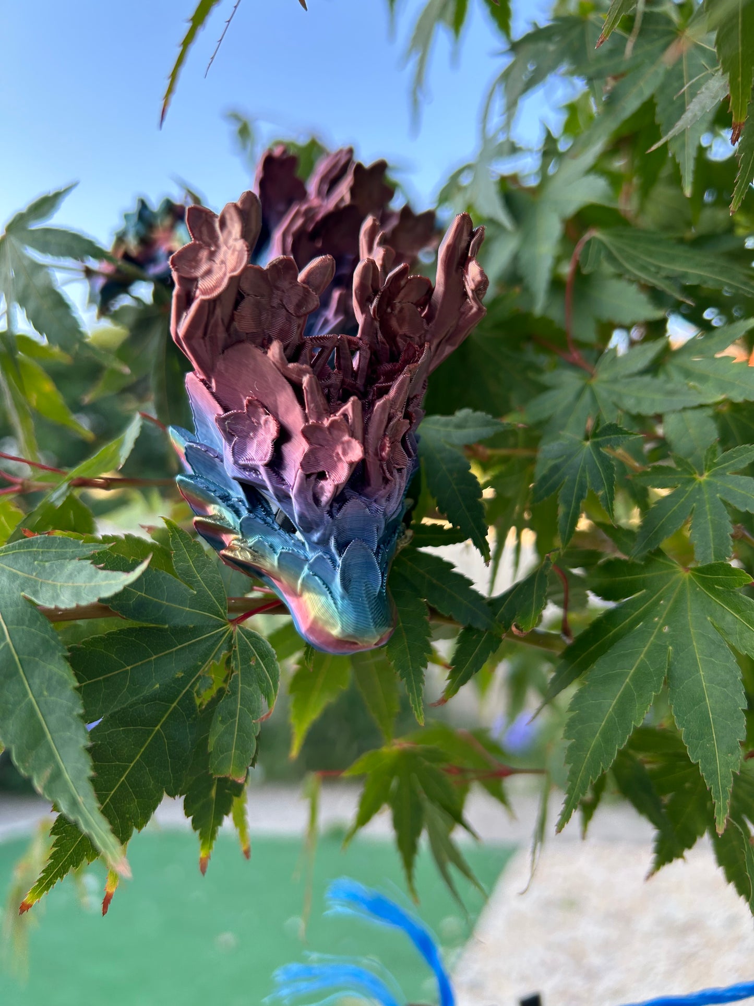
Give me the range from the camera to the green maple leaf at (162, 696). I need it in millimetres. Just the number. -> 136
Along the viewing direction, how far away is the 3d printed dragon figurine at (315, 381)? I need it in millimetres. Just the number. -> 123
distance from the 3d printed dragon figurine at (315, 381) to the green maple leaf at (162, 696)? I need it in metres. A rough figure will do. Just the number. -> 0.05
